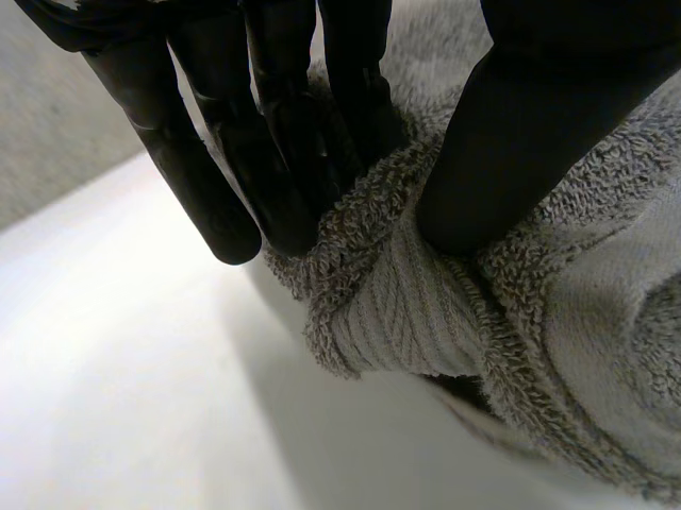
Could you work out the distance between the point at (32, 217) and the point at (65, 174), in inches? About 2.9 inches.
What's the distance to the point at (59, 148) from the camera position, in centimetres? It's roughly 57.2 centimetres from the lens.
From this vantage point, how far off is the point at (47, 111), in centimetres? 54.8 centimetres or so.
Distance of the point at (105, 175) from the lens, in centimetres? It's 59.4 centimetres away.
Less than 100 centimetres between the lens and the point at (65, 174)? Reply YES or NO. YES
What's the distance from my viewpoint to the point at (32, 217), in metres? I'd say 0.573 metres.
